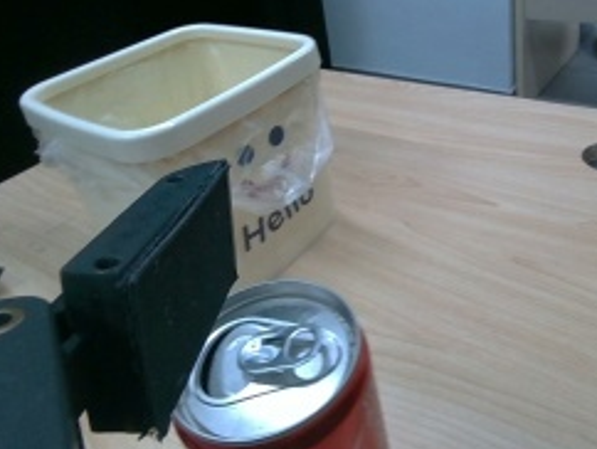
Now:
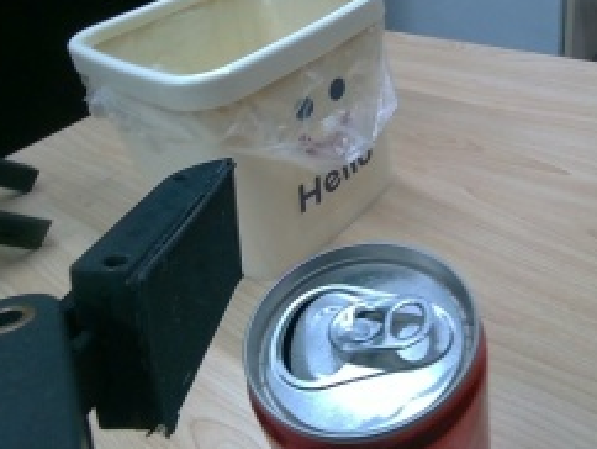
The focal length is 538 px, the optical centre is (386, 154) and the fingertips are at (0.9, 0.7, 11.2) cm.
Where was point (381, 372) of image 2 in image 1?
[278, 388]
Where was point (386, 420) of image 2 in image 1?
[277, 427]
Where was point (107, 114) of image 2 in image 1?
[57, 165]
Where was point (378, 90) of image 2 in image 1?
[316, 135]
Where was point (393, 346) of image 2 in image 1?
[288, 366]
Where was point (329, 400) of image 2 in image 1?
[235, 413]
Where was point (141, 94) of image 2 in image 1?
[90, 147]
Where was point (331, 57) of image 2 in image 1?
[270, 108]
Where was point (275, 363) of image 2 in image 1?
[193, 386]
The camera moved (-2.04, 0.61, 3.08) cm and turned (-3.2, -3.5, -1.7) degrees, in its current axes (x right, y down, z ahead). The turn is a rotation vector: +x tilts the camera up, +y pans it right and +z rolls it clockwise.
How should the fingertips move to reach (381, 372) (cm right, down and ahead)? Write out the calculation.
In image 1: (278, 388)
Lens distortion: small
With the camera's turn undone = (278, 388) rotated by (3.2, 3.5, 1.7) degrees = (308, 348)
Parallax in x = 308 − 381 = -73 px
Pixels from centre = 308 − 386 = -78 px
Depth = (focal length × move right − pixels from centre × move ahead) ÷ parallax = (538 × (-2.04) − (-78) × 3.08) ÷ (-73) = (-1097.52 − (-240.24)) ÷ (-73) = -857.28 ÷ (-73) = 11.7 cm
Right of the camera = (x − centre x) × depth ÷ focal length = (381 − 386) × 11.7 ÷ 538 = -0.1 cm
Down from the camera = (y − centre y) × depth ÷ focal length = (372 − 154) × 11.7 ÷ 538 = 4.7 cm
Offset = (right, down, depth) − fingertips = (-0.1, 4.7, 11.7) − (0.9, 0.7, 11.2) = (-1.0, 4.0, 0.5) cm
Between the fingers? no
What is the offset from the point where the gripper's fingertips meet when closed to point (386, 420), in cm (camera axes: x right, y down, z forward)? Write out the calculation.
In image 1: (277, 427)
Lens distortion: small
With the camera's turn undone = (277, 427) rotated by (3.2, 3.5, 1.7) degrees = (306, 385)
Parallax in x = 306 − 386 = -80 px
Pixels from centre = 306 − 386 = -80 px
Depth = (focal length × move right − pixels from centre × move ahead) ÷ parallax = (538 × (-2.04) − (-80) × 3.08) ÷ (-80) = (-1097.52 − (-246.4)) ÷ (-80) = -851.12 ÷ (-80) = 10.6 cm
Right of the camera = (x − centre x) × depth ÷ focal length = (386 − 386) × 10.6 ÷ 538 = 0.0 cm
Down from the camera = (y − centre y) × depth ÷ focal length = (420 − 154) × 10.6 ÷ 538 = 5.2 cm
Offset = (right, down, depth) − fingertips = (0.0, 5.2, 10.6) − (0.9, 0.7, 11.2) = (-0.9, 4.5, -0.6) cm
Between the fingers? no
